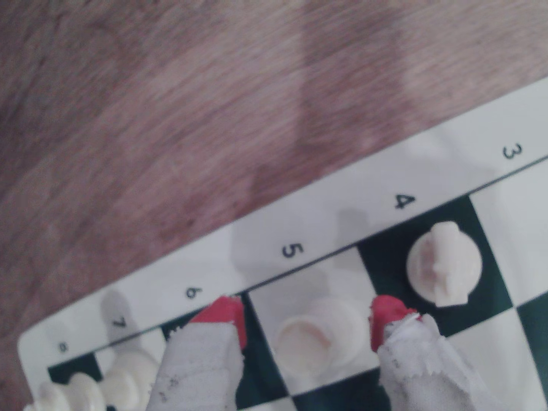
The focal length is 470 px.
1. From this vantage point, how far off is the surface at (263, 319)? (in millimeters) Digits only.
148
2. From this vantage point, how far off is the surface at (449, 325)? (in millimeters) Digits only.
128
3. From this vantage point, how far off is the surface at (136, 201)? (in millimeters) Digits only.
171
4. From this vantage point, how far off is the surface at (308, 368)? (in millimeters) Digits only.
109
5. From this vantage point, how far off is the surface at (43, 343)? (in millimeters) Digits only.
181
6. From this vantage point, how far off is the surface at (31, 287)? (in millimeters) Digits only.
188
7. In the actual world, the surface at (43, 343) is how far from the surface at (497, 35)? (in millimeters) Digits only.
226
8. Work out how far the surface at (497, 35) is from the camera's viewpoint. (in millimeters) Digits only.
136
